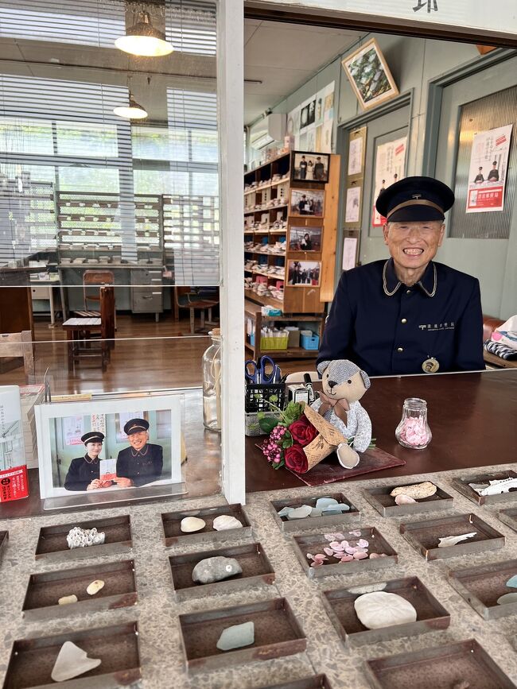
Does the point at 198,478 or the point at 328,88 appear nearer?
the point at 198,478

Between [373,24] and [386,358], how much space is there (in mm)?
1250

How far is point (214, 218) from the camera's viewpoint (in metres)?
0.90

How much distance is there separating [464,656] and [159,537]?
0.47m

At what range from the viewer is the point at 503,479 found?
1.05m

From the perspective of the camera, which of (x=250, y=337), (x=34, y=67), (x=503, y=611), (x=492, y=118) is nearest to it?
(x=503, y=611)

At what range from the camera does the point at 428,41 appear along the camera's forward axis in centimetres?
398

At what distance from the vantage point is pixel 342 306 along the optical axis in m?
2.13

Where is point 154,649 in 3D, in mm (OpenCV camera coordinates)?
(-124, 363, 614)

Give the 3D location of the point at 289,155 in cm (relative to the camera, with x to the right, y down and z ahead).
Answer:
(34, -209, 569)

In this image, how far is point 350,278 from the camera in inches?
84.7

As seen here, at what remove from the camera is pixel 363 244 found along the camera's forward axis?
5.33 m

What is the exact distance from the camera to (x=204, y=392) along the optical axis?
4.26 ft

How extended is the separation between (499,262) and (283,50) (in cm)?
364

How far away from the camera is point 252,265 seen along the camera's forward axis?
7152 millimetres

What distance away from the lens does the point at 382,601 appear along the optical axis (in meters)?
0.69

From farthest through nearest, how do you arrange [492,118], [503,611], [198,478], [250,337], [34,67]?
[250,337] > [492,118] > [198,478] > [34,67] > [503,611]

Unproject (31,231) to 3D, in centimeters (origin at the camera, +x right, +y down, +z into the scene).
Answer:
(-39, -19, 88)

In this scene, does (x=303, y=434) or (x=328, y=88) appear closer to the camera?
(x=303, y=434)

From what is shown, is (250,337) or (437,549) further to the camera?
(250,337)

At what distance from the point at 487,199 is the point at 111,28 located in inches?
129

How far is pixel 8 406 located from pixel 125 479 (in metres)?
0.25

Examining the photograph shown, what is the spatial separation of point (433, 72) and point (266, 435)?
370cm
